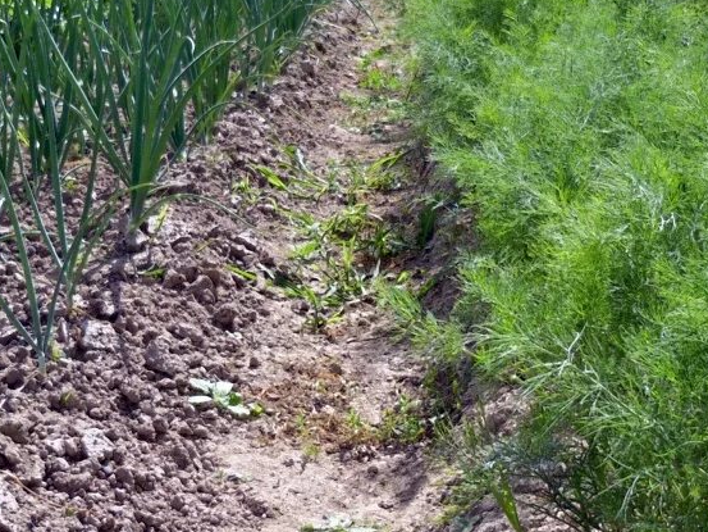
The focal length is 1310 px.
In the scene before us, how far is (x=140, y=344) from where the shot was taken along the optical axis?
11.4 feet

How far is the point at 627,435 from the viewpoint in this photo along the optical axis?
6.30 ft

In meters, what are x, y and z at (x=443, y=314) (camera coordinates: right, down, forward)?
(0.26, 0.14, 3.73)

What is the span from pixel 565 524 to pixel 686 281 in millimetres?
638

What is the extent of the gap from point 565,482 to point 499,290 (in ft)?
1.41

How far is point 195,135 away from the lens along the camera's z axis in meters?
4.34

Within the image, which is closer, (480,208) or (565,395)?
(565,395)

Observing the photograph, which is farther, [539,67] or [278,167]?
[278,167]

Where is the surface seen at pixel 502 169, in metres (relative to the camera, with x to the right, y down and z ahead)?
(0.35, -0.22, 3.07)

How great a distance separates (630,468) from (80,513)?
1322 millimetres

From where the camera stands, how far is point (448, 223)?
423 cm

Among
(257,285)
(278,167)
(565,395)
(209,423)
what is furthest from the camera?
(278,167)

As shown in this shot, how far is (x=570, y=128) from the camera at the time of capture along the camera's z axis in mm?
3153

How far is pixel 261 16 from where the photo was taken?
5.12 meters

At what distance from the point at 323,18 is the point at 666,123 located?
451 centimetres

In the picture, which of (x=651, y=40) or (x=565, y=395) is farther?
(x=651, y=40)

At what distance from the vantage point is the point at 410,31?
595 centimetres

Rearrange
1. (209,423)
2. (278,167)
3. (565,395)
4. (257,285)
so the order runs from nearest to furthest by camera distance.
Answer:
(565,395) < (209,423) < (257,285) < (278,167)

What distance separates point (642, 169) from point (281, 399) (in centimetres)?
138

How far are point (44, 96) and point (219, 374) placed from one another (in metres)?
0.88

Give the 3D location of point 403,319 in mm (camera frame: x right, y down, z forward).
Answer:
(129, 139, 3347)

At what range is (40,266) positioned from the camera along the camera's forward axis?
3.65 m

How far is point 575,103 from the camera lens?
3312mm
